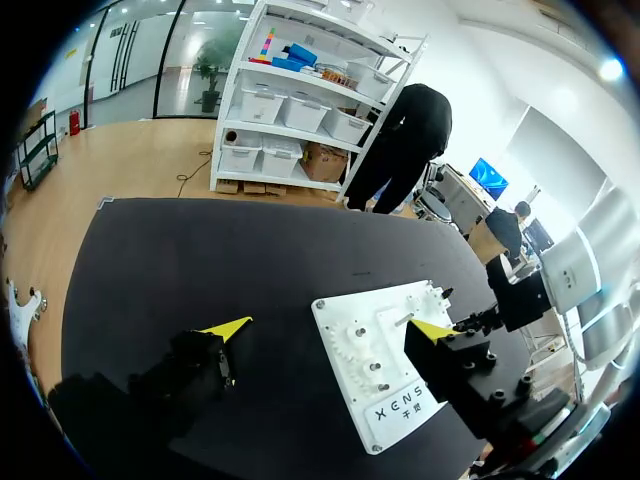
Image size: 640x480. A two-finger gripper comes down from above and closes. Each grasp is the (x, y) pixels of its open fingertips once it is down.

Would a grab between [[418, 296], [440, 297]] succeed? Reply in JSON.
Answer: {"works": false, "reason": "finger_hits_object"}

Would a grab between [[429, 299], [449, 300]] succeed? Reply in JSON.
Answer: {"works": true}

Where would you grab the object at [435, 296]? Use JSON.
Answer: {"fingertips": [[431, 286], [448, 312]]}

